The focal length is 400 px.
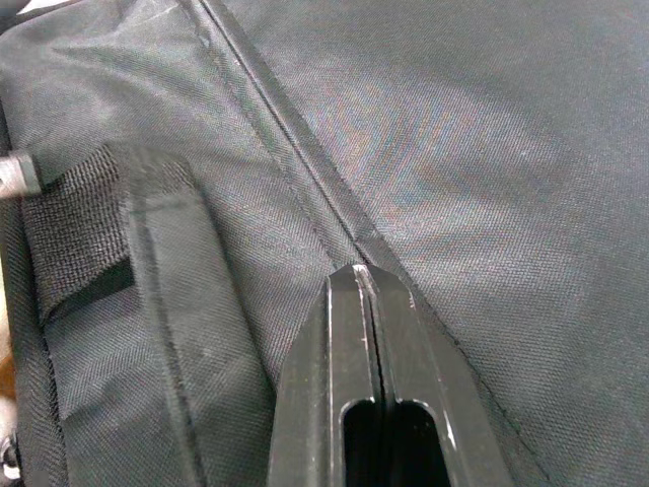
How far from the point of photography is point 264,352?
9.2 cm

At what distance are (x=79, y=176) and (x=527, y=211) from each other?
0.399 feet

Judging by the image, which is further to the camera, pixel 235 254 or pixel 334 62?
pixel 334 62

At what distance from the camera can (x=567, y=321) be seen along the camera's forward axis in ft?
0.298

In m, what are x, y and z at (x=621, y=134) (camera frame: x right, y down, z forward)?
(0.092, -0.033, 0.123)

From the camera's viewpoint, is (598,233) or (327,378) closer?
(327,378)

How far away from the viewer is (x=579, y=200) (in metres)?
0.105

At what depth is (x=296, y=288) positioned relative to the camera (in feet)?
0.332

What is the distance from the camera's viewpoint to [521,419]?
8.2 centimetres

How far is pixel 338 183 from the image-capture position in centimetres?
11.4

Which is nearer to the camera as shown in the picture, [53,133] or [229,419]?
[229,419]

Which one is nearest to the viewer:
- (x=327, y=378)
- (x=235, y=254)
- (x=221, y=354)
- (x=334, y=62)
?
(x=327, y=378)

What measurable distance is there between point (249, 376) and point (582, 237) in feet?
0.287

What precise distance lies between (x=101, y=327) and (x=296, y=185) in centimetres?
6.4

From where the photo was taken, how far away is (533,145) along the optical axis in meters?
0.113

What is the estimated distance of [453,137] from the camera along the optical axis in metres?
0.117

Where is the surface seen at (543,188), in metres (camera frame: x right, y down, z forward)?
(0.059, -0.015, 0.108)

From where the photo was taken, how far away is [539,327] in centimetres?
9.0

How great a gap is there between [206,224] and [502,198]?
0.079 m

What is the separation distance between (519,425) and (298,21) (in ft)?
0.471

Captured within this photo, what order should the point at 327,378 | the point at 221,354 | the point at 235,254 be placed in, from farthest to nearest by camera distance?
the point at 235,254 → the point at 221,354 → the point at 327,378

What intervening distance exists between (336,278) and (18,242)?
0.295ft

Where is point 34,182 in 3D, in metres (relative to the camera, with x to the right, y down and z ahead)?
(-0.082, -0.017, 0.110)
